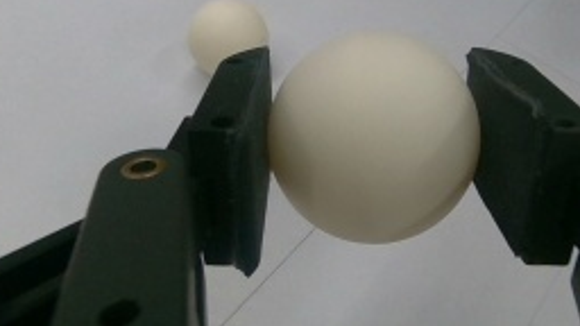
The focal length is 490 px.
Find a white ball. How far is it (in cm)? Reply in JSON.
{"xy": [374, 136], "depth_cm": 9.4}
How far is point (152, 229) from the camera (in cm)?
6.4
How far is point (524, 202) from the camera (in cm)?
8.5
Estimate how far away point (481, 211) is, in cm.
22.5
